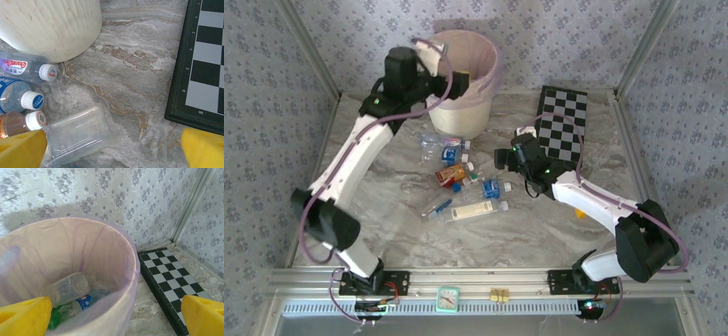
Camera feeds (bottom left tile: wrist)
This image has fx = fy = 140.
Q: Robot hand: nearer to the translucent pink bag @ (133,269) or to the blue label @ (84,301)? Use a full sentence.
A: Between the translucent pink bag @ (133,269) and the blue label @ (84,301), the end effector is closest to the translucent pink bag.
